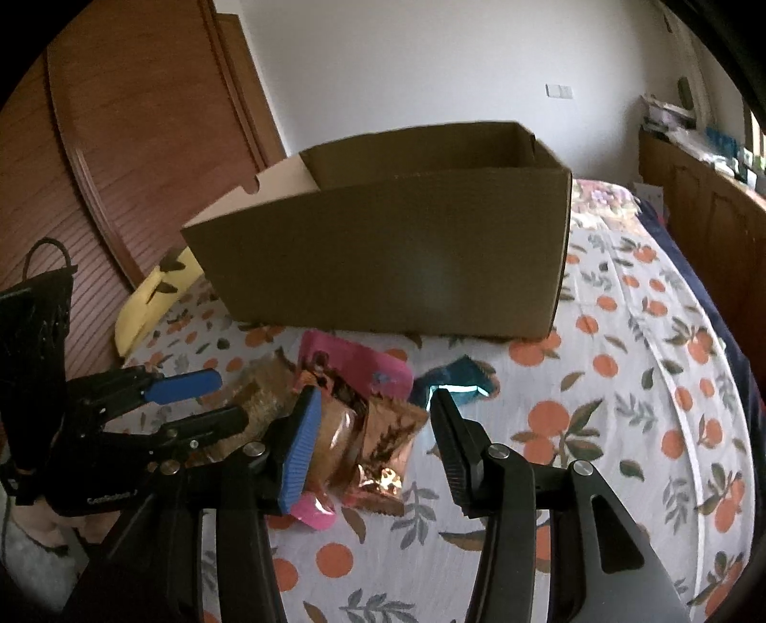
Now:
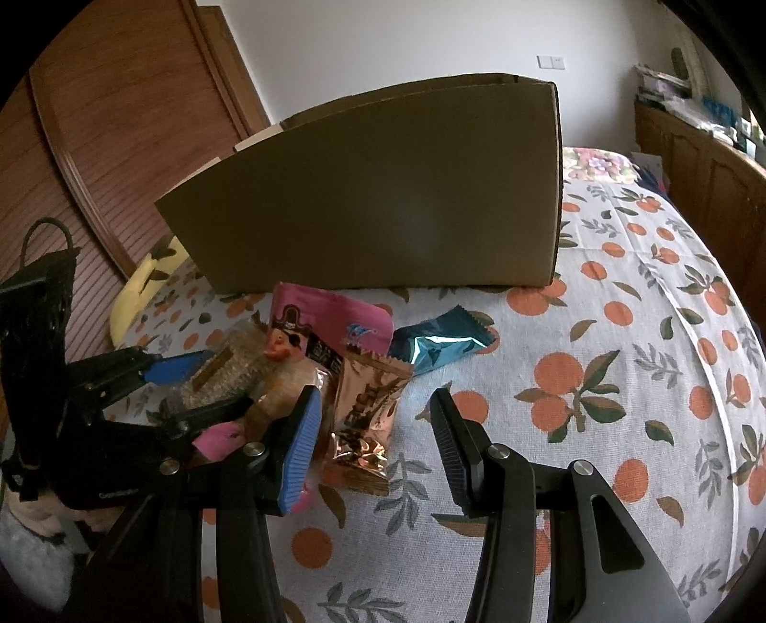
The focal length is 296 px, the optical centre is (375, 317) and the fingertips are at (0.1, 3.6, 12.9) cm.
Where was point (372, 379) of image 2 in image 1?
[393, 421]
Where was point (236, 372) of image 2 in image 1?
[264, 405]
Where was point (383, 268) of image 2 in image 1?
[399, 316]
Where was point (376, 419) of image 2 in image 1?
[396, 454]
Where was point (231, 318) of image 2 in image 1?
[251, 348]
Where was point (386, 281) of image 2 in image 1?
[401, 327]
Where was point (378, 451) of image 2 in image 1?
[395, 480]
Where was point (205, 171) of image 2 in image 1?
[235, 211]
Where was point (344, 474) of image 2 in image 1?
[366, 498]
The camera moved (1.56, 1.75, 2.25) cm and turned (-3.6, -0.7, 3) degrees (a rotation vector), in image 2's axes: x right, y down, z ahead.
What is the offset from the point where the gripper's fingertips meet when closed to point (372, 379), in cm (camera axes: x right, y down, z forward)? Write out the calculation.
In image 1: (393, 421)
Lens distortion: too large to triangulate
Depth by eye ~ 12.9 cm
Right of the camera = (x - centre x) * depth / focal length = (372 - 375) * 12.9 / 296 = -0.1 cm
Down from the camera = (y - centre y) * depth / focal length = (379 - 317) * 12.9 / 296 = 2.7 cm
From the fingertips = (right, down, depth) - fingertips = (-0.1, 2.7, 12.9) - (0.1, 3.6, 12.9) = (-0.2, -0.9, 0.0) cm
Between the fingers? yes
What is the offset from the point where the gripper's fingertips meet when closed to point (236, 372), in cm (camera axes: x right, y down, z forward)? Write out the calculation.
In image 1: (264, 405)
Lens distortion: too large to triangulate
Depth by eye ~ 16.6 cm
Right of the camera ~ -8.5 cm
Down from the camera ~ 3.4 cm
From the fingertips = (right, down, depth) - fingertips = (-8.5, 3.4, 16.6) - (0.1, 3.6, 12.9) = (-8.6, -0.2, 3.7) cm
Between the fingers? no
